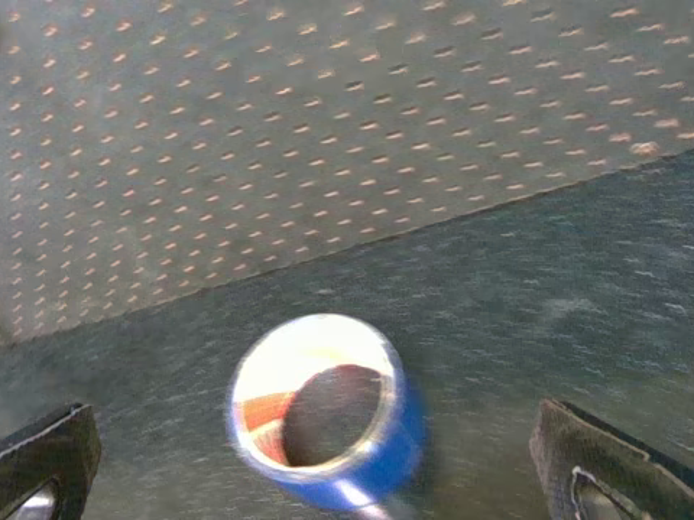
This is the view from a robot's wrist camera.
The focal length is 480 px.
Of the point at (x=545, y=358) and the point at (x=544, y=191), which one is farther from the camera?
the point at (x=544, y=191)
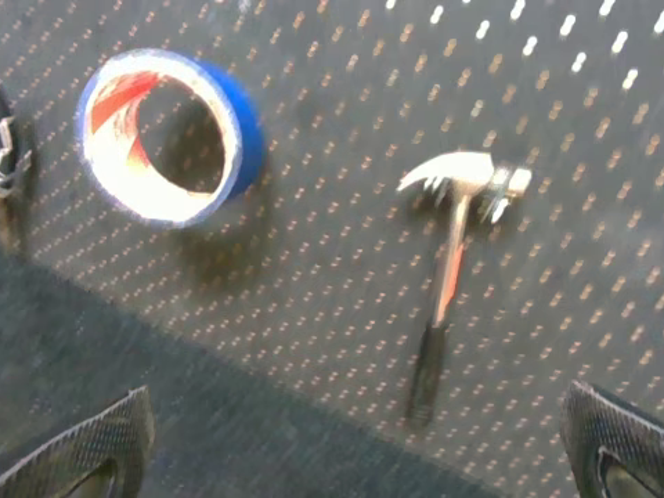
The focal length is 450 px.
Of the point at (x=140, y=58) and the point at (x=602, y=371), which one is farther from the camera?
the point at (x=602, y=371)
